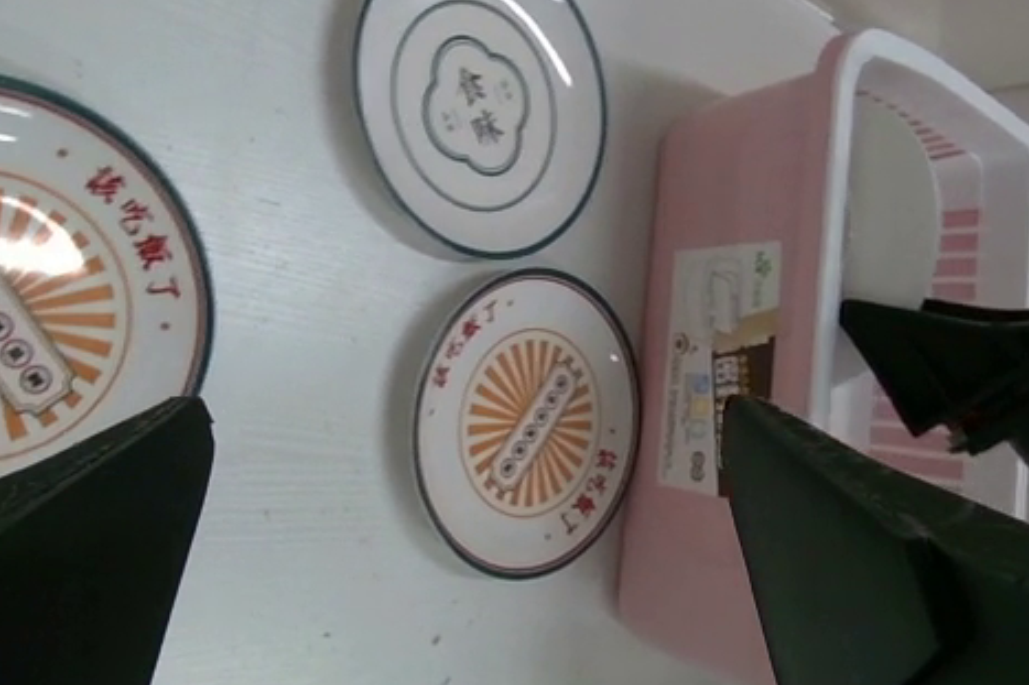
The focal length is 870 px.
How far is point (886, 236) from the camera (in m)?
0.45
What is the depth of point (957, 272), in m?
0.68
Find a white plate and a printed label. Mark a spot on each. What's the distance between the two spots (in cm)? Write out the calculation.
White plate: pixel (479, 87), depth ≈ 48.4 cm
Printed label: pixel (723, 309), depth ≈ 51.7 cm
Offset in the image plane ≈ 19.2 cm
Depth offset = 51.7 - 48.4 = 3.3 cm
Straight-line distance = sqrt(offset in the image plane^2 + depth offset^2) = sqrt(19.2^2 + 3.3^2) = 19.5 cm
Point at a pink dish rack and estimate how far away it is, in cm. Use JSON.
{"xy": [754, 170], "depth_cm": 51.4}
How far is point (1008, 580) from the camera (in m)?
0.07
